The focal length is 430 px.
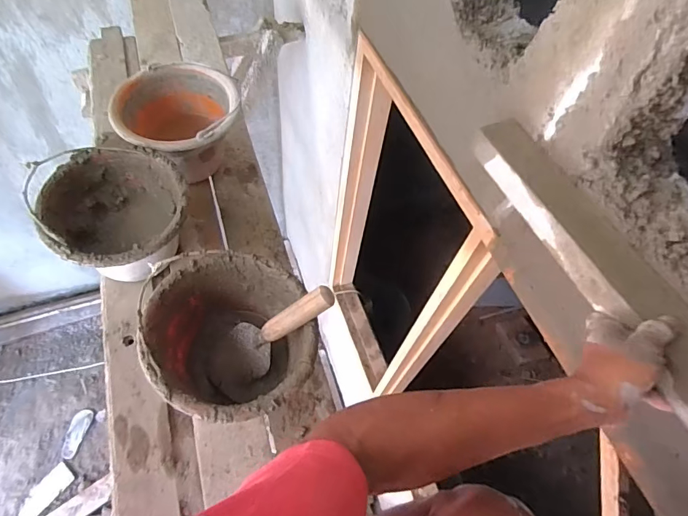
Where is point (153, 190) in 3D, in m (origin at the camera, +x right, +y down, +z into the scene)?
(-0.378, -0.134, 0.815)

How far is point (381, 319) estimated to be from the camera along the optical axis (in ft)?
8.118

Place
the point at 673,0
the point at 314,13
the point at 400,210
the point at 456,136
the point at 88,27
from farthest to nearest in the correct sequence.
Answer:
1. the point at 400,210
2. the point at 88,27
3. the point at 314,13
4. the point at 456,136
5. the point at 673,0

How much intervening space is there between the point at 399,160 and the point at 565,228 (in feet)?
5.572

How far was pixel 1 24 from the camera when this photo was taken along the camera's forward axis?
1.531m

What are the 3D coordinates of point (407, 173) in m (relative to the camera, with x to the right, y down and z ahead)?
(0.298, -0.413, 2.169)

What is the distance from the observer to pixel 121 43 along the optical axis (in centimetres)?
123.5

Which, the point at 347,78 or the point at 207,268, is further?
the point at 347,78

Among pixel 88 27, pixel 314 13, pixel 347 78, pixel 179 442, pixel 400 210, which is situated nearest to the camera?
pixel 179 442

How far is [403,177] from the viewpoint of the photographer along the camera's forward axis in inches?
86.25

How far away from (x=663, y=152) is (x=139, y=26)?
4.574 feet

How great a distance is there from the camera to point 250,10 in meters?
1.750

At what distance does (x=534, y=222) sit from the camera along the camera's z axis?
1.809 ft

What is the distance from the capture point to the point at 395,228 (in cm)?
232.1

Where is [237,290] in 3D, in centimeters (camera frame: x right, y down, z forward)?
(-18.2, 5.6, 71.0)

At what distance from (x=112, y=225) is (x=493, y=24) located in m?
0.736

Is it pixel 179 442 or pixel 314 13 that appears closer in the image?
pixel 179 442

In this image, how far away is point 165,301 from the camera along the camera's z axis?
636 mm

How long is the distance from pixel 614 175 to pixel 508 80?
193 mm

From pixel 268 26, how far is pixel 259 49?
0.296 ft

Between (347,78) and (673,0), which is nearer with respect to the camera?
(673,0)

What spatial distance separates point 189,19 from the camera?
4.267ft

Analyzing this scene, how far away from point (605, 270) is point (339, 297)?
167.0cm
